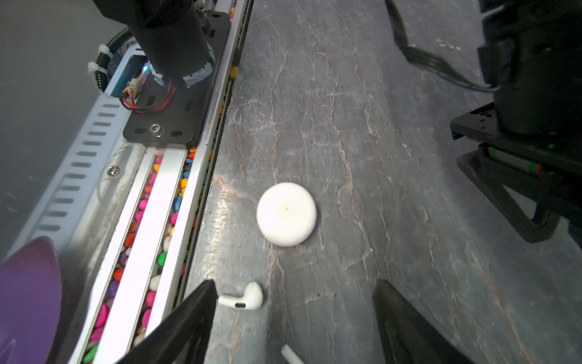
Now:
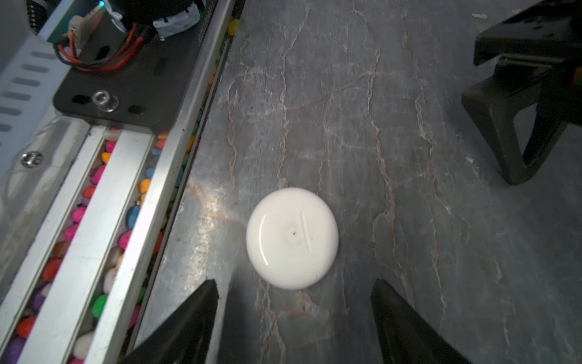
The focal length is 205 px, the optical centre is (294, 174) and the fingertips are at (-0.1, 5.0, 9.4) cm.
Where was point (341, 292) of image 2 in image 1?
[318, 235]
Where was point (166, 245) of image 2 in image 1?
[201, 218]
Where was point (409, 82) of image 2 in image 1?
[360, 97]
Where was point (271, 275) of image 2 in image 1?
[272, 237]
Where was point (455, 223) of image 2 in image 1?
[394, 187]
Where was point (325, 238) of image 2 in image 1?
[308, 210]
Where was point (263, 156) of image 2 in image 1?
[261, 156]
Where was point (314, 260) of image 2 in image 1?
[302, 223]
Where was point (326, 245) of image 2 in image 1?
[309, 214]
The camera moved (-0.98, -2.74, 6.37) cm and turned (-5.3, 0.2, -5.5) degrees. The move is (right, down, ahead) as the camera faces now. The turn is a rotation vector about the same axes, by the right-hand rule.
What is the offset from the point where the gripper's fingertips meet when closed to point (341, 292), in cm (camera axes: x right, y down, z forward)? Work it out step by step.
In image 1: (318, 235)
Lens distortion: small
Corrected for the turn = (318, 235) rotated by (5.3, -0.2, 5.5) degrees = (312, 217)
Shift in y = 217 − 292 = -75 px
Pixels from centre = 217 − 174 = 43 px
Depth = (focal length × move down − pixels from centre × move ahead) / shift = (205 × (-2.74) − 43 × 6.37) / (-75) = (-561.7 − 273.91) / (-75) = -835.61 / (-75) = 11.1 cm
Right of the camera ≈ 2.6 cm
Down from the camera ≈ 6.0 cm
Offset = (right, down, depth) − fingertips = (2.6, 6.0, 11.1) − (-0.1, 5.0, 9.4) = (2.7, 1.0, 1.7) cm
If I closed now, would that point be between the fingertips? maybe
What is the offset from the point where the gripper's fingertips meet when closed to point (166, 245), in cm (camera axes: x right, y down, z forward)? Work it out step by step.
In image 1: (201, 218)
Lens distortion: small
Corrected for the turn = (201, 218) rotated by (5.3, -0.2, 5.5) degrees = (199, 190)
Shift in y = 190 − 245 = -55 px
Pixels from centre = 190 − 174 = 16 px
Depth = (focal length × move down − pixels from centre × move ahead) / shift = (205 × (-2.74) − 16 × 6.37) / (-55) = (-561.7 − 101.92) / (-55) = -663.62 / (-55) = 12.1 cm
Right of the camera ≈ -7.6 cm
Down from the camera ≈ 3.9 cm
Offset = (right, down, depth) − fingertips = (-7.6, 3.9, 12.1) − (-0.1, 5.0, 9.4) = (-7.5, -1.1, 2.7) cm
If I closed now, would that point be between the fingertips? no
